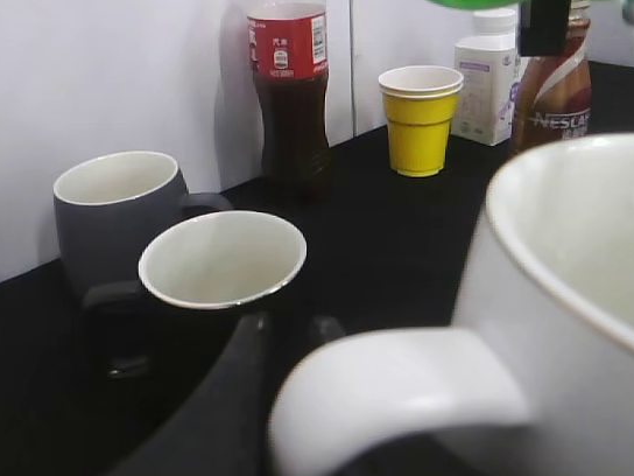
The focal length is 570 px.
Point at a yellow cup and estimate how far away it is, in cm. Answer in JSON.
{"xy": [417, 119], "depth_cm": 48.5}
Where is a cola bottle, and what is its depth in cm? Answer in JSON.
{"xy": [287, 74], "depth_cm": 43.6}
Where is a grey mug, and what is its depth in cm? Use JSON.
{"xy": [118, 218], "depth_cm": 33.4}
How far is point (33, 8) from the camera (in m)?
0.379
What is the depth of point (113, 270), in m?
0.344
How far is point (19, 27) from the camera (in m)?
0.377
